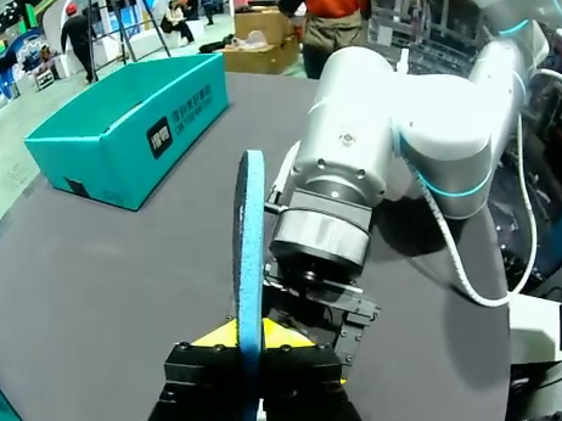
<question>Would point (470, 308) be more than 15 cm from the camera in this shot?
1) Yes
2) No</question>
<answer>1)</answer>
